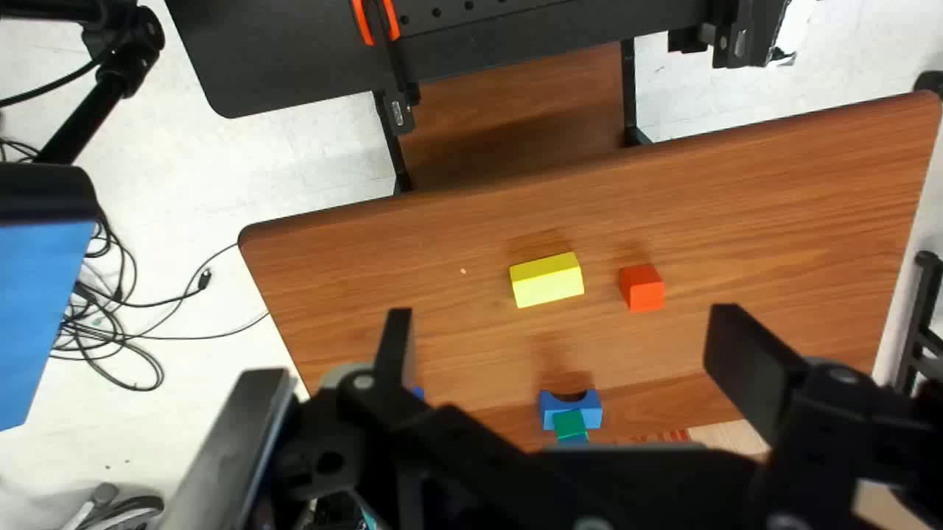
### In the real world, how wide is the yellow block? Report lengths in m. Just the number.
0.040

### What's the depth of the yellow block in this frame? Report lengths in m. Just the number.
0.477

### Along its longest axis, how long is the yellow block? Report lengths in m. Just the number.
0.063

### I need the actual distance from the yellow block @ (548, 280) to the table @ (795, 220), not the on-screen one. Report lengths in m. Just the number.
0.228

### Quick one: is the red cube under 0.085 meters wide? True or false?
True.

